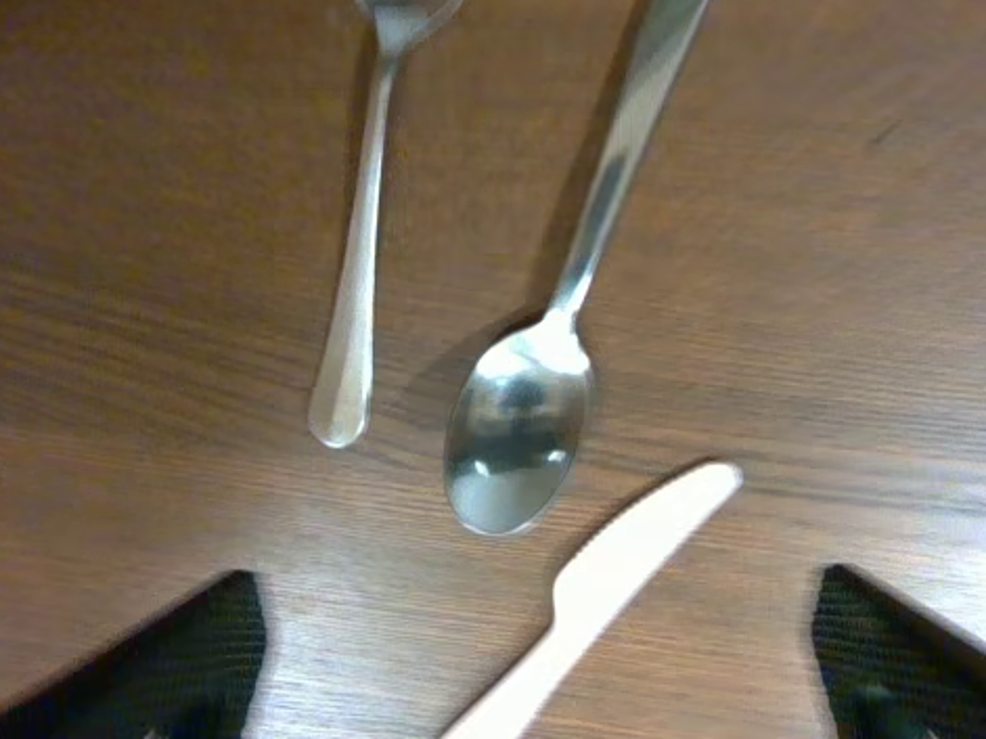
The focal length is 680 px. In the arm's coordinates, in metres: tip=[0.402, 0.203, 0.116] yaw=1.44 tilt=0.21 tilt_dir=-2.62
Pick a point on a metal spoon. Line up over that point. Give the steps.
Metal spoon: pixel (516, 423)
Going straight down, the gripper lands at: (593, 362)
Error right in the image ≈ -0.024 m
Error up in the image ≈ -0.019 m
Image right, in the arm's axes = (cos(yaw), sin(yaw)) = (cos(1.44), sin(1.44)) = (0.130, 0.991)
Image up, in the arm's axes = (-sin(yaw), cos(yaw)) = (-0.991, 0.130)
Move = error right · image right + error up · image up = -0.024 · (0.130, 0.991) + (-0.019) · (-0.991, 0.130) = (0.016, -0.026) m
New position = tip + move = (0.402, 0.203) + (0.016, -0.026) = (0.418, 0.177) m
Distance to move = √(0.016² + (-0.026)²) = 0.031 m
Lined up before moving (within 0.02 m)? 0.031 ≥ 0.02, so no
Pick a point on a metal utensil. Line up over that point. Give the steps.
Metal utensil: pixel (614, 564)
Going straight down, the gripper lands at: (593, 362)
Error right in the image ≈ 0.009 m
Error up in the image ≈ -0.073 m
Image right, in the arm's axes = (cos(yaw), sin(yaw)) = (cos(1.44), sin(1.44)) = (0.130, 0.991)
Image up, in the arm's axes = (-sin(yaw), cos(yaw)) = (-0.991, 0.130)
Move = error right · image right + error up · image up = 0.009 · (0.130, 0.991) + (-0.073) · (-0.991, 0.130) = (0.074, -0.001) m
New position = tip + move = (0.402, 0.203) + (0.074, -0.001) = (0.476, 0.202) m
Distance to move = √(0.074² + (-0.001)²) = 0.074 m
Lined up before moving (within 0.02 m)? 0.074 ≥ 0.02, so no
